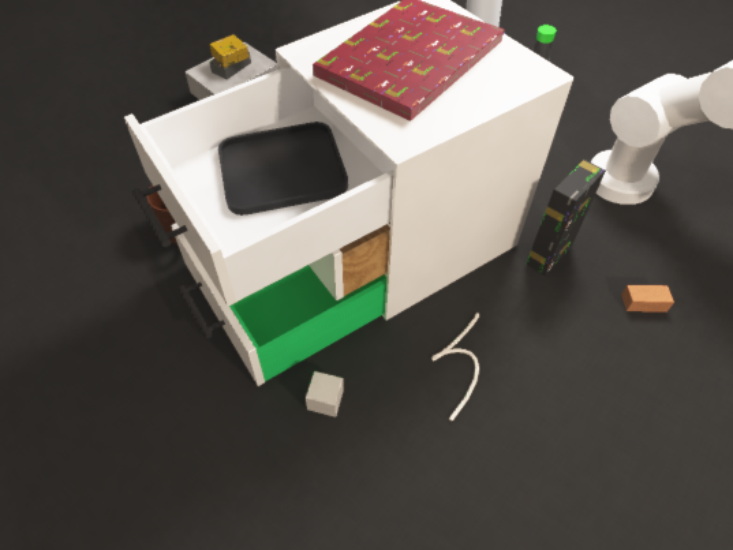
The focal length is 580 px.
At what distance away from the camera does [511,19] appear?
1493 mm

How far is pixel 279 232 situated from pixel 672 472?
2.017 ft

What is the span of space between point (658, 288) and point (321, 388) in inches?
22.01

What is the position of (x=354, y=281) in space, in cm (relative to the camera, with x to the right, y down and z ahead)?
(-1.9, 0.9, 82.8)

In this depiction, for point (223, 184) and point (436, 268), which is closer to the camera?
point (223, 184)

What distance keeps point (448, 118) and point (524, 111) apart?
0.107 m

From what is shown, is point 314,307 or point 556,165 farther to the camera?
point 556,165

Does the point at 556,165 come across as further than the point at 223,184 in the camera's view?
Yes

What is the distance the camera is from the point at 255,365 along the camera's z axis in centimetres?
82.5

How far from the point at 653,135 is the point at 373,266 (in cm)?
52.2

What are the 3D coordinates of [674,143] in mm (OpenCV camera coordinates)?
(615, -265, 1212)

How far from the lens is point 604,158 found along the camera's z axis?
1134 millimetres

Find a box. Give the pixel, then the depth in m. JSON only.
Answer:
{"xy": [647, 298], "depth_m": 0.954}

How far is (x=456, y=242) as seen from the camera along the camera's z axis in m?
0.906

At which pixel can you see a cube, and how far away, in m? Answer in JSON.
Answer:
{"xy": [324, 393], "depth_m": 0.830}

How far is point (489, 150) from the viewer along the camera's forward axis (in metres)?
0.776

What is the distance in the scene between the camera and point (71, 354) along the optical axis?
0.905 metres

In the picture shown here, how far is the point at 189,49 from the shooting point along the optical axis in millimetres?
1422

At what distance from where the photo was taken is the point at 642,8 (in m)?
1.518
